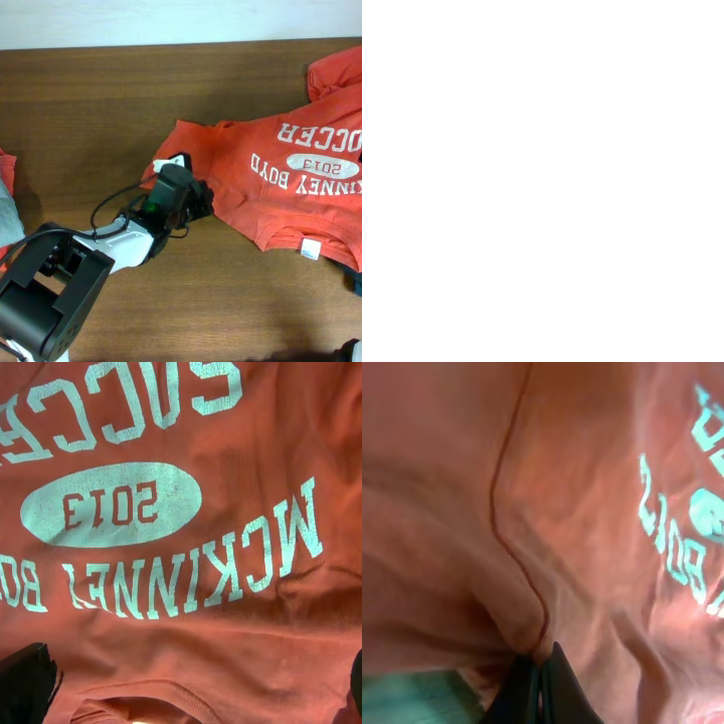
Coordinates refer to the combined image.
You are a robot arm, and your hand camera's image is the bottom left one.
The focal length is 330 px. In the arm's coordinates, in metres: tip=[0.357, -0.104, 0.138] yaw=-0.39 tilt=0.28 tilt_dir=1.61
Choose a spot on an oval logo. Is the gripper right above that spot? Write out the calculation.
Oval logo: at (109, 504)
Going straight down, the gripper lands at: (224, 567)
Offset right in the image ≈ -0.084 m
Offset up in the image ≈ 0.037 m
Image right, in the arm's axes = (cos(yaw), sin(yaw)) = (cos(-0.39), sin(-0.39)) = (0.925, -0.380)
Image up, in the arm's axes = (-sin(yaw), cos(yaw)) = (0.380, 0.925)
Move = offset right * image right + offset up * image up = -0.084 * (0.925, -0.380) + 0.037 * (0.380, 0.925) = (-0.064, 0.066) m
Goal = tip + move = (0.357, -0.104) + (-0.064, 0.066) = (0.293, -0.038) m
Length of the move = sqrt((-0.064)^2 + 0.066^2) = 0.092 m
Lined up (within 0.02 m)? 0.092 >= 0.02, so no
